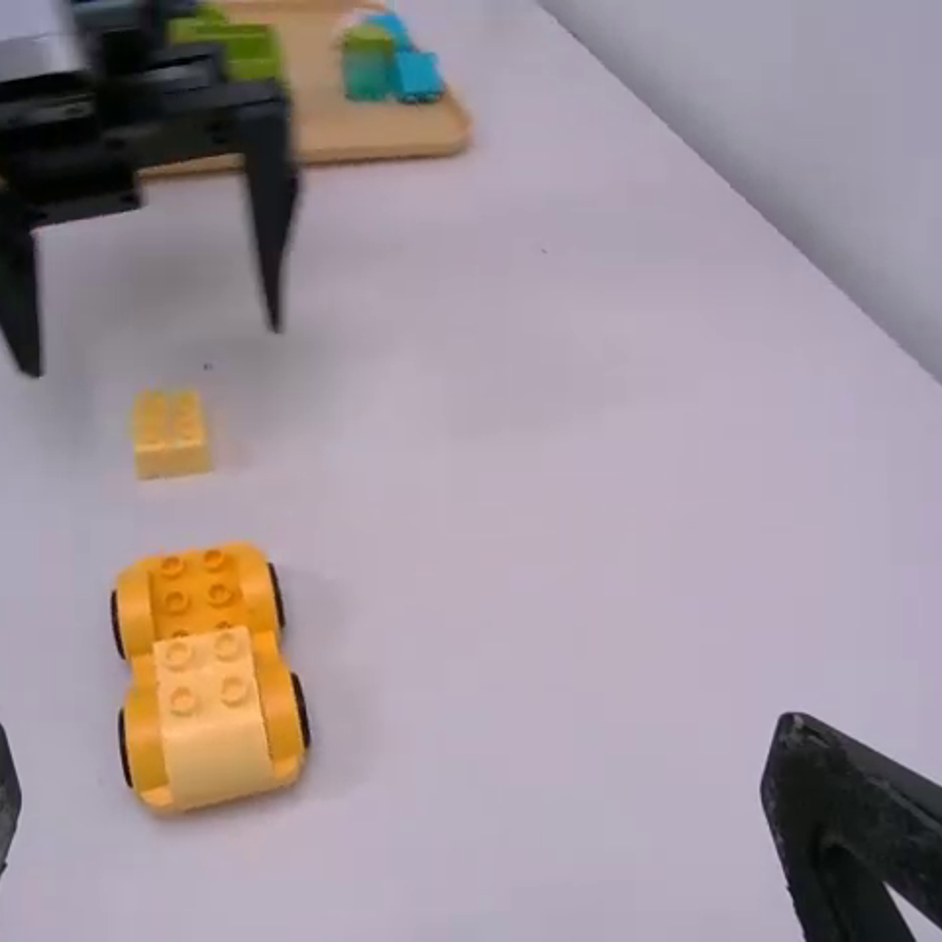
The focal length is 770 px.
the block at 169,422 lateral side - Left
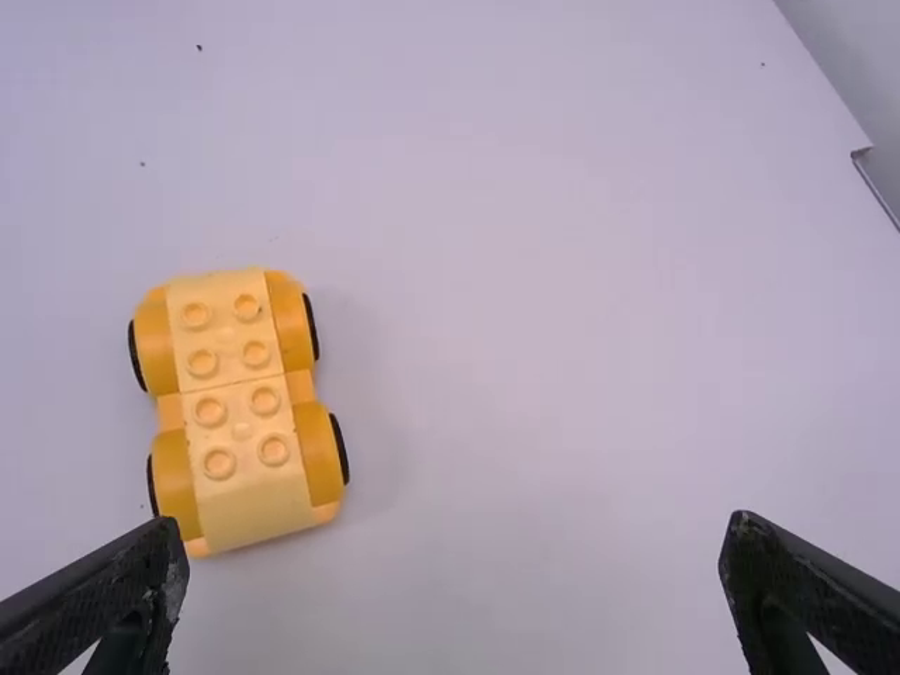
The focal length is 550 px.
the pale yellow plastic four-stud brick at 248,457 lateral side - Left
